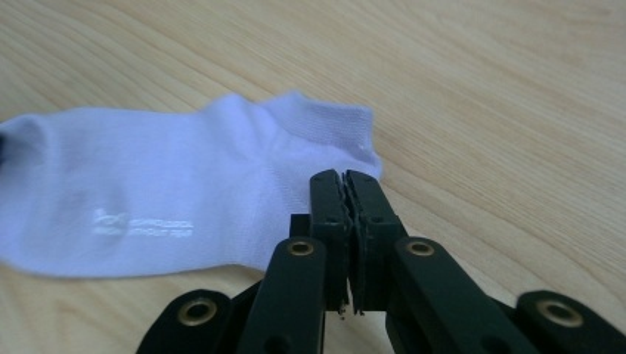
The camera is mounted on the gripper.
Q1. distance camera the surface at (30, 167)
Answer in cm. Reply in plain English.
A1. The distance from the camera to the surface at (30, 167) is 13.2 centimetres.

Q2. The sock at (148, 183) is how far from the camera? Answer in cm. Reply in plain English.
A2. From the viewpoint of this photo, the sock at (148, 183) is 12.5 centimetres away.

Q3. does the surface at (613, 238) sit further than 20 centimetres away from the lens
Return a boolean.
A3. False

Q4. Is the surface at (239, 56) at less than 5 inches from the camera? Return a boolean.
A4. False

